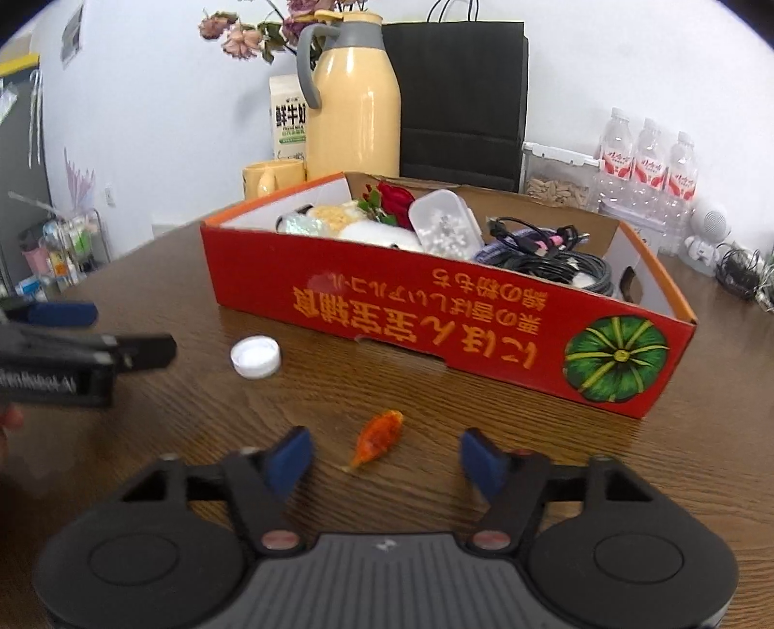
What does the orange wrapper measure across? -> 1.5 cm
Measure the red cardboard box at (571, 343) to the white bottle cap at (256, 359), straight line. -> 17.8 cm
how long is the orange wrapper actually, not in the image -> 3.3 cm
